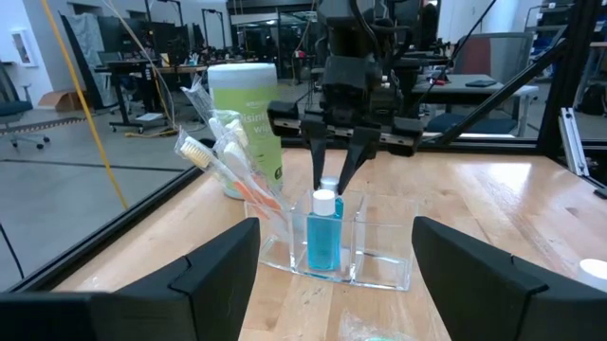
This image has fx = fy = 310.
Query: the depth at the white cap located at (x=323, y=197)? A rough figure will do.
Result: 31 centimeters
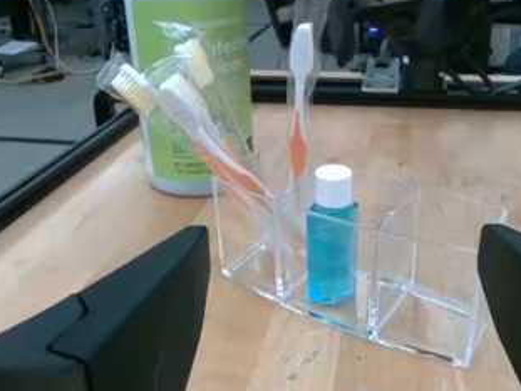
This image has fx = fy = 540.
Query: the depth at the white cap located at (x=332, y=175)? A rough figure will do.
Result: 33 centimeters
